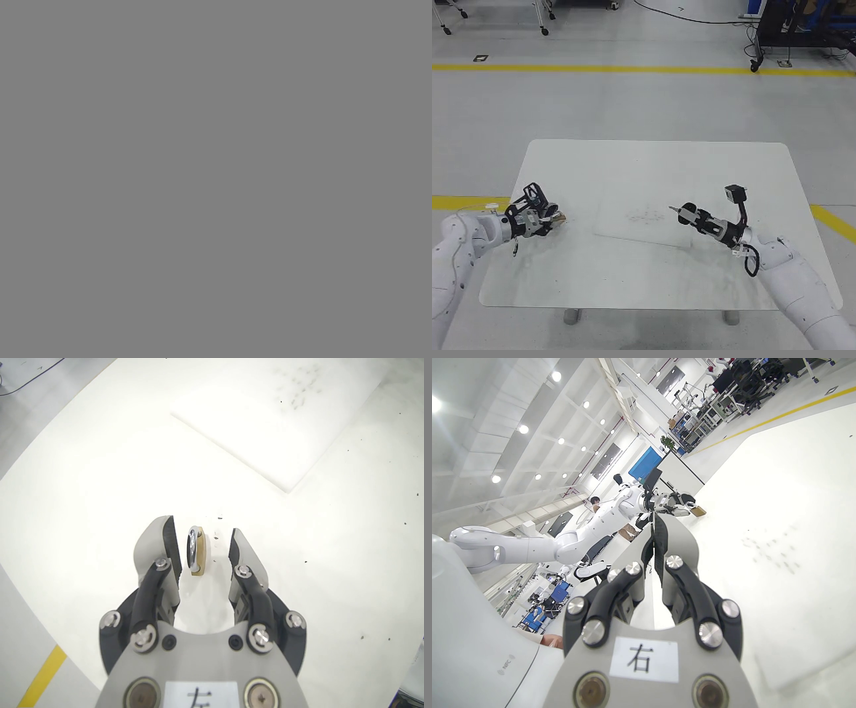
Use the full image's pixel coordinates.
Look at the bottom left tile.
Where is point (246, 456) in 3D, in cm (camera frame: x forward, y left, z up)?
(19.4, -5.0, 9.6)

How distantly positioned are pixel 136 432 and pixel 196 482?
0.386 ft

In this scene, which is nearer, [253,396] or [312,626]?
[312,626]

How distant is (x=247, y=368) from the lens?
222mm

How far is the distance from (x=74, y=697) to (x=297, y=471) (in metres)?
0.37

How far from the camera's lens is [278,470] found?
0.19m

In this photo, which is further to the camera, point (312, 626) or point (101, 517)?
point (101, 517)

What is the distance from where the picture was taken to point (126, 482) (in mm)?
200

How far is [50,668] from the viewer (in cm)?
16.4

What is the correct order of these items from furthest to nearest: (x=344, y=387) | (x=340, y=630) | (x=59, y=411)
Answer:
1. (x=59, y=411)
2. (x=344, y=387)
3. (x=340, y=630)

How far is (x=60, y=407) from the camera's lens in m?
0.24

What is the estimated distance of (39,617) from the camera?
0.18 m

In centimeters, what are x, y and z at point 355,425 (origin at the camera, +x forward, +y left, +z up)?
(19.3, -20.1, 14.6)

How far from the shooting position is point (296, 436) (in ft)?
0.64

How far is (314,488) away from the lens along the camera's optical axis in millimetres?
181

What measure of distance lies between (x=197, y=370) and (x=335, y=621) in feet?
1.25

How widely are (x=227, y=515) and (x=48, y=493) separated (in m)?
0.25

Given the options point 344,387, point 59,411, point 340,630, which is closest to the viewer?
point 340,630

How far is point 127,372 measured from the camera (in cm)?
24.5

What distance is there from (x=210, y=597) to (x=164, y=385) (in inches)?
12.09

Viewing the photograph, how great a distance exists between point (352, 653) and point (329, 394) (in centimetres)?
32.5

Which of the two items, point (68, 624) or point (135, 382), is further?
point (135, 382)

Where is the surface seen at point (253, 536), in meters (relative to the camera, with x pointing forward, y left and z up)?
(0.175, -0.052, -0.003)
